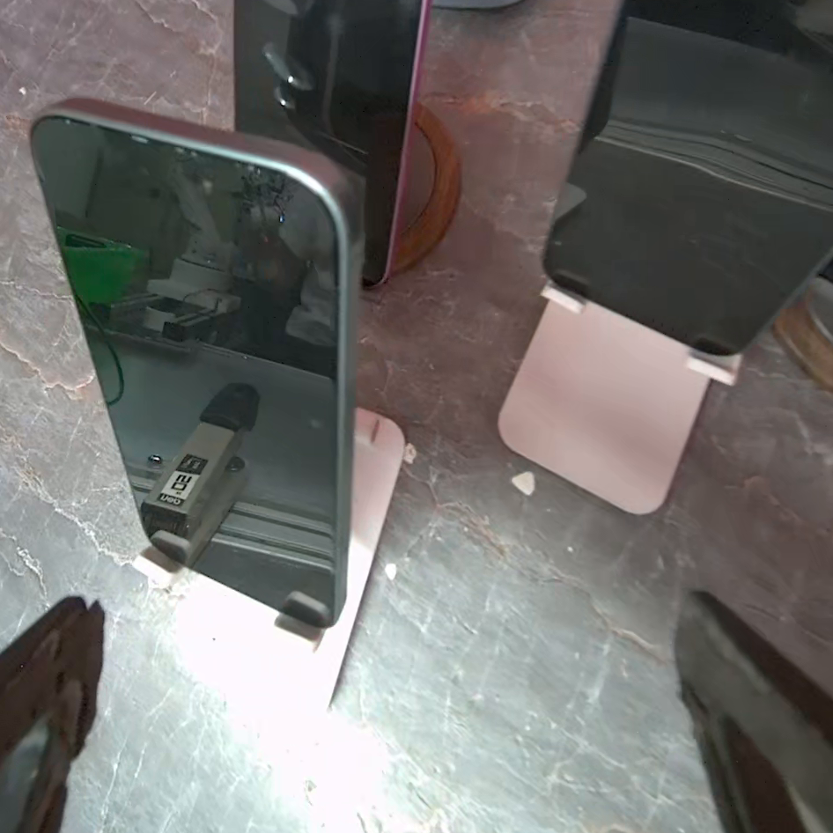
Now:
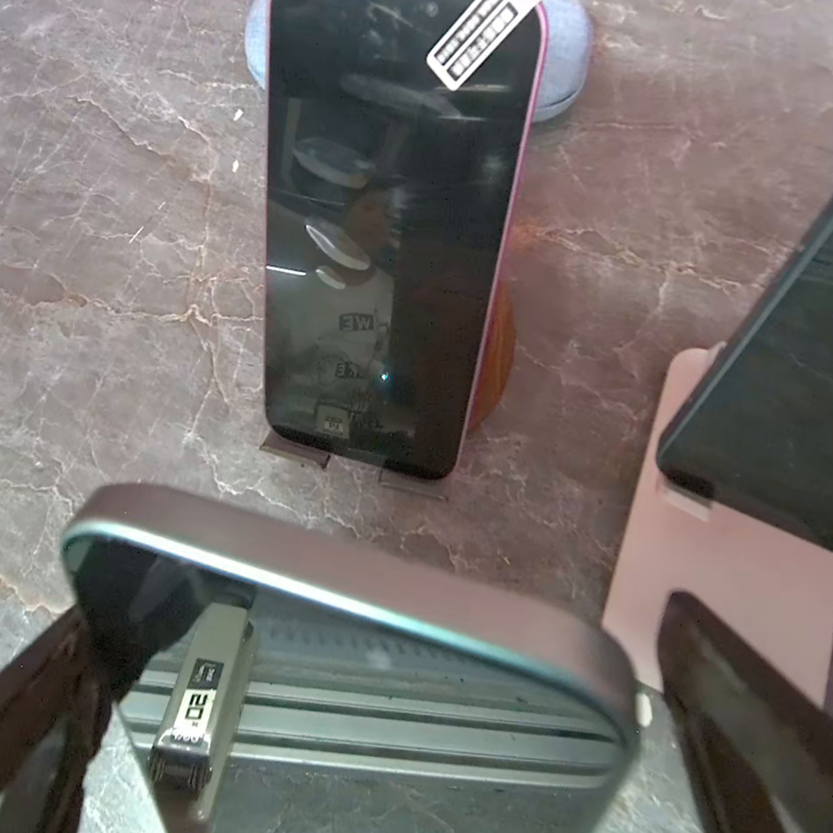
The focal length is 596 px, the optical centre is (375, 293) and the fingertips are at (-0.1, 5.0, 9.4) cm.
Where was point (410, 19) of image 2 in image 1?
out of view
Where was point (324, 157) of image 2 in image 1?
out of view
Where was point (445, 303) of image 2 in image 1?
[371, 121]
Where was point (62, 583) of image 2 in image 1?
[75, 368]
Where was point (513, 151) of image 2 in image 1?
out of view
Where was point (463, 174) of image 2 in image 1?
[385, 3]
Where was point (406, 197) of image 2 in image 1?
[340, 24]
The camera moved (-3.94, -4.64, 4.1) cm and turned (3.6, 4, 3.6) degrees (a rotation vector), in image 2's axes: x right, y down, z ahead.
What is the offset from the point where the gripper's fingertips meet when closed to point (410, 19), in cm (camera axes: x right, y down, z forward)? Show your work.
In image 1: out of view, so can't triangulate
Depth by eye ≈ 14.5 cm
Right of the camera ≈ 0.9 cm
Down from the camera ≈ -6.2 cm
Offset = (right, down, depth) − fingertips = (0.9, -6.2, 14.5) − (-0.1, 5.0, 9.4) = (1.0, -11.2, 5.1) cm
If I closed now, would that point be between the fingertips? no
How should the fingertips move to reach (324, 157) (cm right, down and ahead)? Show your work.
In image 1: out of view, so can't triangulate
Depth by eye ≈ 16.5 cm
Right of the camera ≈ -1.4 cm
Down from the camera ≈ -3.5 cm
Offset = (right, down, depth) − fingertips = (-1.4, -3.5, 16.5) − (-0.1, 5.0, 9.4) = (-1.3, -8.5, 7.1) cm
If I closed now, would that point be between the fingertips? no
